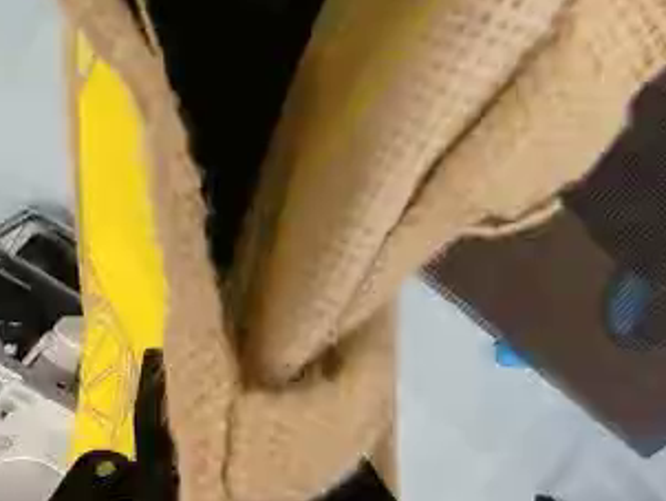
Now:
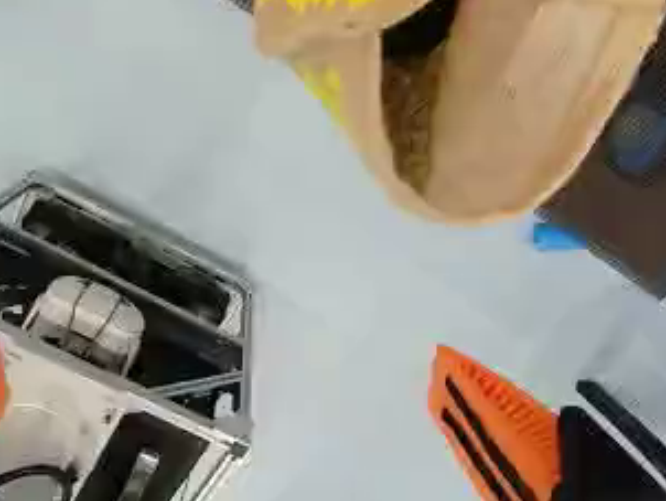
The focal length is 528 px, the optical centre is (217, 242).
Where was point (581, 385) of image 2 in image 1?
[538, 499]
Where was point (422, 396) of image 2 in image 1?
out of view
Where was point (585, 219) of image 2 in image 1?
[578, 378]
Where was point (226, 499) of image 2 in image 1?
out of view
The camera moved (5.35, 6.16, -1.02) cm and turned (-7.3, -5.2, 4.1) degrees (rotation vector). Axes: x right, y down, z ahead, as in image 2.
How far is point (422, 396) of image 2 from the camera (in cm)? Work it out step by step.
Match in image 1: out of view, so can't triangulate
Depth by eye ≈ 134.3 cm
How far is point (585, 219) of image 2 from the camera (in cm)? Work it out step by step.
Match in image 1: (578, 378)
Lens distortion: small
Corrected for the turn = (578, 378) rotated by (7.3, 5.2, -4.1) degrees = (651, 286)
Shift in y = 286 - 219 = 67 px
Pixels from centre = 286 - 242 = 44 px
Depth = (focal length * move down - pixels from centre * move ahead) / shift = (528 * 6.16 - 44 * (-1.02)) / 67 = (3252.48 - (-44.88)) / 67 = 3297.36 / 67 = 49.2 cm
